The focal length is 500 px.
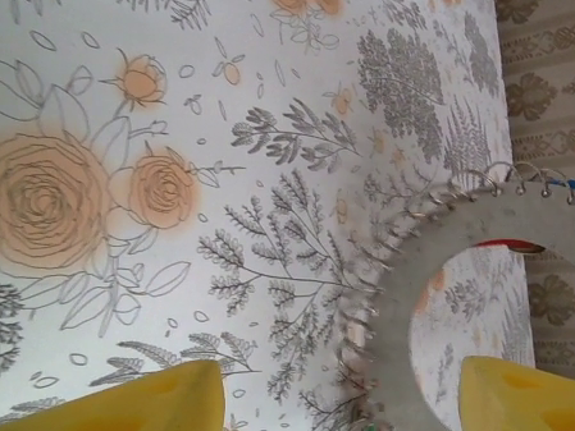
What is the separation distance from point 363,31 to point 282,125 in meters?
0.12

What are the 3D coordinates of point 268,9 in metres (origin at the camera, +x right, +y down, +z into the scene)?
(-0.009, -0.100, 0.241)

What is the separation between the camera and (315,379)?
242mm

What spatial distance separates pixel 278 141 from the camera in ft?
0.78

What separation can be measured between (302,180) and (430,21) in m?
0.27

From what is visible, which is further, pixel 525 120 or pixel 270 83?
pixel 525 120

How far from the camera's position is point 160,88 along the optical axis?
0.18 metres

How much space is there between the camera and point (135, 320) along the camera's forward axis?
6.61 inches

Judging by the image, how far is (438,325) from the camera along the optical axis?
1.222ft

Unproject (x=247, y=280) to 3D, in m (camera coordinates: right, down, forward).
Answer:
(-0.016, 0.027, 0.212)

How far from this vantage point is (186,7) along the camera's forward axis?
7.78 inches

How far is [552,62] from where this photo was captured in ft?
2.12

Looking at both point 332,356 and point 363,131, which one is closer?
point 332,356

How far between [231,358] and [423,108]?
271 millimetres

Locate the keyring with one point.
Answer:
[521,215]

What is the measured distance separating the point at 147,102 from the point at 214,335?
0.09 meters

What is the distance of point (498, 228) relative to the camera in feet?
0.71
